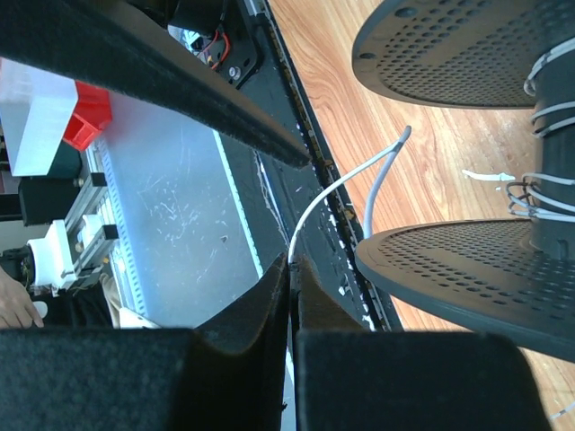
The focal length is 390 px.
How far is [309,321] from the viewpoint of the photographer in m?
0.08

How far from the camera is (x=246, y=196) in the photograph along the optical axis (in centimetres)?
43.6

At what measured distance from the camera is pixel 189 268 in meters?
0.55

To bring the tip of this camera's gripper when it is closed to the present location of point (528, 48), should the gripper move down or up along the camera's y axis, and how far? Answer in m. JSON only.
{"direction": "up", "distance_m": 0.069}

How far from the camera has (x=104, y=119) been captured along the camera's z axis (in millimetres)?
715

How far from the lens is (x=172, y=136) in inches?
21.87

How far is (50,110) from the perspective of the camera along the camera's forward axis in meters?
0.64

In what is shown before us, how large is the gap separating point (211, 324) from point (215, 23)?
42.1cm

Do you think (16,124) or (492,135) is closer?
(492,135)

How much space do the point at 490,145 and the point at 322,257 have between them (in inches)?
6.97

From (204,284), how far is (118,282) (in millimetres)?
336

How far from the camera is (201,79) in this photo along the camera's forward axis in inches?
3.50

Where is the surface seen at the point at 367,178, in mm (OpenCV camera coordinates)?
(66, -31, 317)

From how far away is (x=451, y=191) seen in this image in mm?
265

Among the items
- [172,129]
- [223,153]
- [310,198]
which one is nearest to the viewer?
[310,198]

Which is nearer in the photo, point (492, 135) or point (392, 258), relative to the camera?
point (392, 258)

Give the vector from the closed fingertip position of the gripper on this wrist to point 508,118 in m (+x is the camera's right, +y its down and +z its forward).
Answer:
(0.136, -0.080, 0.084)

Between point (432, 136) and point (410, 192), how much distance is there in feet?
0.15

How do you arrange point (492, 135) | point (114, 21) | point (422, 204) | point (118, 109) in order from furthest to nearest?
point (118, 109)
point (422, 204)
point (492, 135)
point (114, 21)

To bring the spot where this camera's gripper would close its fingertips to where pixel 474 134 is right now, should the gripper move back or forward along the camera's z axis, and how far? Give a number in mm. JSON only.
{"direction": "forward", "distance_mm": 99}

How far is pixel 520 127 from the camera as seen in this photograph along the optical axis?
22.8cm

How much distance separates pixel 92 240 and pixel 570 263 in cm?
82.9

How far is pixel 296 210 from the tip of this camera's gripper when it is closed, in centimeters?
23.5

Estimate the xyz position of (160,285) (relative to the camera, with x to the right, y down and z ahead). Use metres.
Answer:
(-0.201, 0.112, 0.627)

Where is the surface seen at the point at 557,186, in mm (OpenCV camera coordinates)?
(80, -9, 109)

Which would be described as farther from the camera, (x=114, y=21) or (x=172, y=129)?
(x=172, y=129)

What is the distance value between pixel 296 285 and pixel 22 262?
1.03 meters
